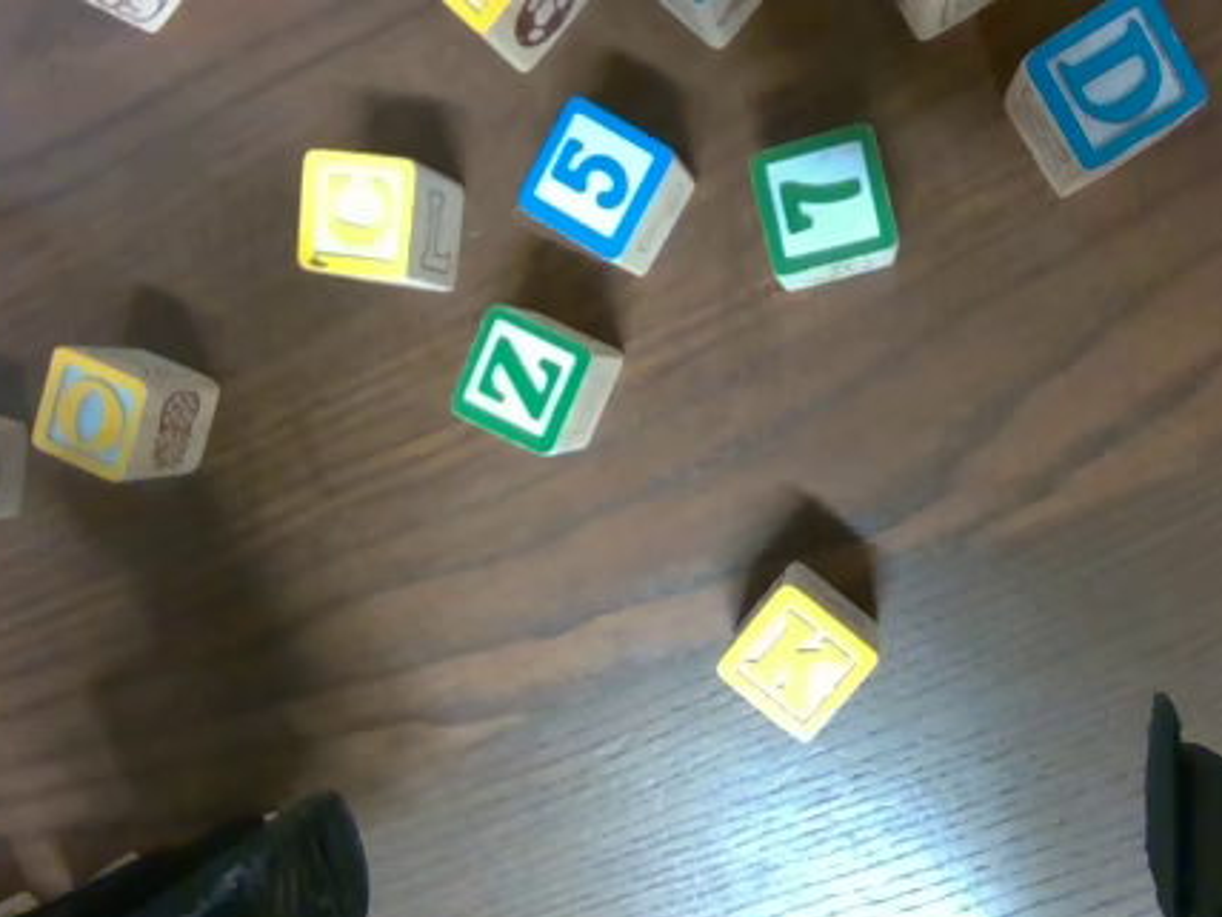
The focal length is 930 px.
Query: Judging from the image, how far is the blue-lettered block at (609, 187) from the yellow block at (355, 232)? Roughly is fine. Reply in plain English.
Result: My estimate is 3 inches.
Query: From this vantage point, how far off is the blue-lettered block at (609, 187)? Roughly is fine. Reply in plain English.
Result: About 9 inches.
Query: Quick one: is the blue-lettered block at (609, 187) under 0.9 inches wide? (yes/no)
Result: no
